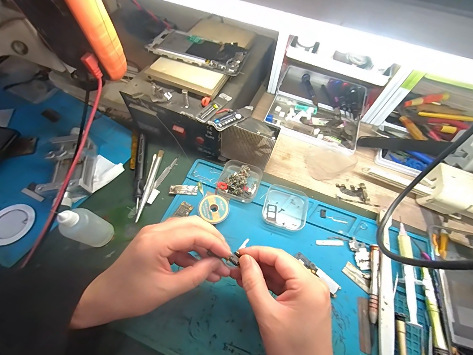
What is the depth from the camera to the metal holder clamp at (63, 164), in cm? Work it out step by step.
Edge pixels: (90, 138), (65, 205)
True span parallel to the image plane ≈ 11.0 cm
Span in the image = √((90 − 65)² + (205 − 138)²) = 72 px
Focal length ≈ 210 px
Depth = focal length × true span / span in the image = 210 × 11.0 / 72 = 32.1 cm
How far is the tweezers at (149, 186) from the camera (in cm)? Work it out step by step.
Edge pixels: (160, 149), (136, 223)
True span parallel to the image plane ≈ 12.3 cm
Span in the image = √((160 − 136)² + (223 − 149)²) = 78 px
Depth = focal length × true span / span in the image = 210 × 12.3 / 78 = 33.1 cm
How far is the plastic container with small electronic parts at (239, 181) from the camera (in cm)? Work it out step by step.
Edge pixels: (220, 175), (258, 188)
True span parallel to the image plane ≈ 6.4 cm
Span in the image = √((258 − 220)² + (188 − 175)²) = 40 px
Depth = focal length × true span / span in the image = 210 × 6.4 / 40 = 33.6 cm
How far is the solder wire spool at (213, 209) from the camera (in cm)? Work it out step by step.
Edge pixels: (198, 209), (229, 209)
True span parallel to the image plane ≈ 4.6 cm
Span in the image = 229 − 198 = 31 px
Depth = focal length × true span / span in the image = 210 × 4.6 / 31 = 31.2 cm
